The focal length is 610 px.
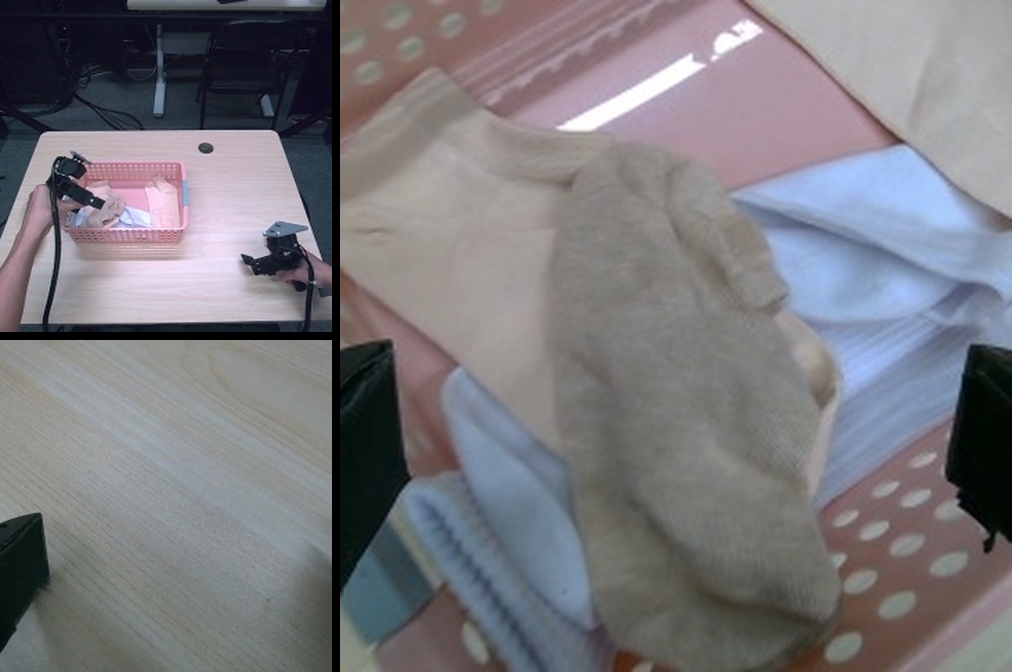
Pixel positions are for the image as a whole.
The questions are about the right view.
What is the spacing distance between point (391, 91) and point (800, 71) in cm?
14.3

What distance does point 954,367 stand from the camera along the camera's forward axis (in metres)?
0.209

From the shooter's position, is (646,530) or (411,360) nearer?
(646,530)

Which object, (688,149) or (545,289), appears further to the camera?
(688,149)

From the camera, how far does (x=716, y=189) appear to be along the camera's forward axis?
0.198 m

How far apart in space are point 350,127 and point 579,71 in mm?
80

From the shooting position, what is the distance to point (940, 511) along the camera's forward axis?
16.3cm

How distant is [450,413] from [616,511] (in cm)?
5.3

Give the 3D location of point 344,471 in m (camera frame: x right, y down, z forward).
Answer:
(-0.042, 0.017, 0.073)

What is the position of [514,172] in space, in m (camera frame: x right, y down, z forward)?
(-0.054, -0.054, 0.198)

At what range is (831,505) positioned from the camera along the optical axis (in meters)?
0.199

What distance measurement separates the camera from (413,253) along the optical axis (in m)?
0.189

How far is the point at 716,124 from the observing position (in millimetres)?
217

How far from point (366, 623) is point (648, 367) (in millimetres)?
86

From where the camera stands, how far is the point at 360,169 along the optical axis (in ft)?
0.615

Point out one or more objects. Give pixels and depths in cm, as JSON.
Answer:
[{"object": "peach sock", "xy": [447, 264], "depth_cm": 19.1}, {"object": "taupe sock", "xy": [685, 421], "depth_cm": 15.8}]

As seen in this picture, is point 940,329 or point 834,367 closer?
point 834,367

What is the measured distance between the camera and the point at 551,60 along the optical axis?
0.686 ft
